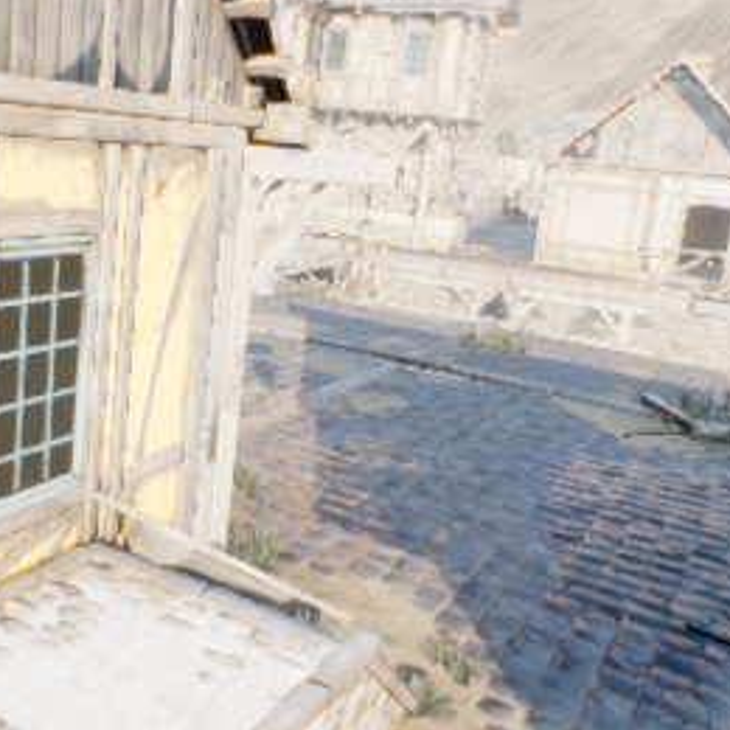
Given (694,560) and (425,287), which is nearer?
(694,560)

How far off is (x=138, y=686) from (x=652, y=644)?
3841mm

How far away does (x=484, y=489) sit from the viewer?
28.1 ft

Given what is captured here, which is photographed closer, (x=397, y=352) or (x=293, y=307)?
(x=397, y=352)

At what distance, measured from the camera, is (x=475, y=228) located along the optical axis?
38913mm

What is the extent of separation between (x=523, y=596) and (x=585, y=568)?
84 centimetres

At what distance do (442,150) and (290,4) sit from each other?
6533 mm

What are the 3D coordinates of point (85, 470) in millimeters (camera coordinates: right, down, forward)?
(-1499, 554, 4613)

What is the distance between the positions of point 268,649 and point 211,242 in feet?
7.71

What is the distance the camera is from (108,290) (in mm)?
4413

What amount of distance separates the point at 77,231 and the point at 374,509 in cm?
429

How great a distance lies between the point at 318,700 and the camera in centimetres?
371

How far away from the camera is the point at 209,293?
5.29m

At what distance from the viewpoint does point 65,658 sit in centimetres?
368

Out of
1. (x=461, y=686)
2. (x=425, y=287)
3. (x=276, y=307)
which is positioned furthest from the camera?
(x=425, y=287)

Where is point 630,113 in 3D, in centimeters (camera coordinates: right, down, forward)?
(713, -708, 2644)

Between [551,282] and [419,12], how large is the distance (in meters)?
9.15

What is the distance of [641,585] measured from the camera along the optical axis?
7126 mm

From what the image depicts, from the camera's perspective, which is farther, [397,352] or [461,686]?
[397,352]

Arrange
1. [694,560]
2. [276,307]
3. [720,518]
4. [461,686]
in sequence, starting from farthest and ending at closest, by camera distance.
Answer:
1. [276,307]
2. [720,518]
3. [694,560]
4. [461,686]

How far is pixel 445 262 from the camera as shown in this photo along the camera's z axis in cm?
2497

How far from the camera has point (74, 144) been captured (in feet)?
13.2

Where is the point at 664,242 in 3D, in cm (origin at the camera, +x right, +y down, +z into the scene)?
(811, -352, 2701)
